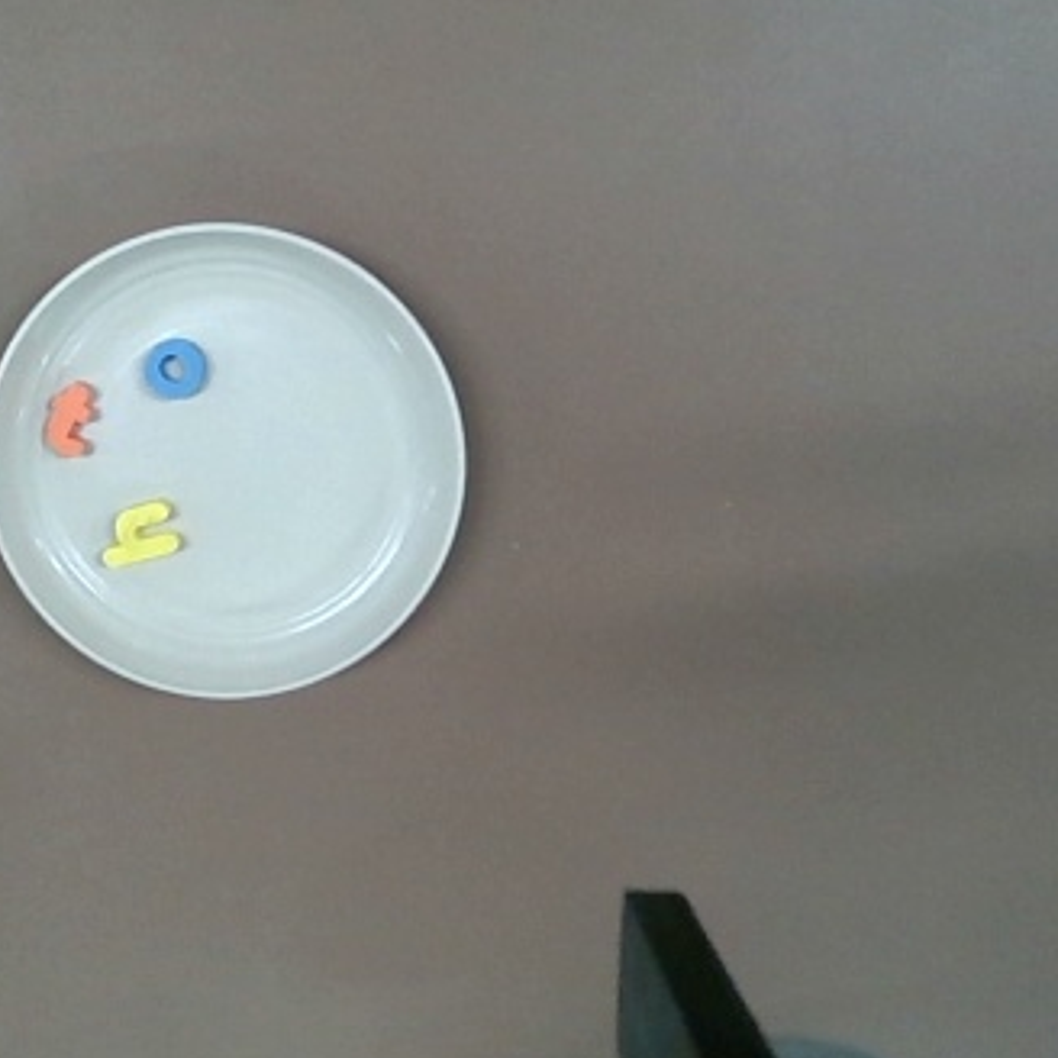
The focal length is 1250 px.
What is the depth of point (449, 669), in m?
0.55
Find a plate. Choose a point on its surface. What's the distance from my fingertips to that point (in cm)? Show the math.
Where the fingertips would meet: pixel (264, 917), depth ~ 16.4 cm
Plate: pixel (220, 433), depth ~ 53.0 cm
Ahead = object depth - fingertip depth = 53.0 - 16.4 = 36.6 cm
Right of the fingertips ~ -4.2 cm
Down from the fingertips ~ -7.2 cm
Straight-line distance = sqrt(ahead**2 + right**2 + down**2) = sqrt(36.6**2 + (-4.2)**2 + (-7.2)**2) = 37.5 cm
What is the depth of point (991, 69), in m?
0.51
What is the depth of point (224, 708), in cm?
55.7
